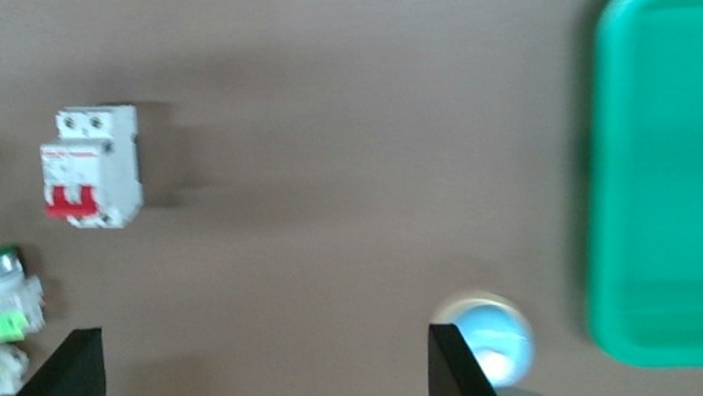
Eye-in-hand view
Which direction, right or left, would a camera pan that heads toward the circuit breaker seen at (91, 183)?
left
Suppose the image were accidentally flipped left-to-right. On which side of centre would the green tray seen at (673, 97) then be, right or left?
left
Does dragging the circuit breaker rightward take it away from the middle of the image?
no
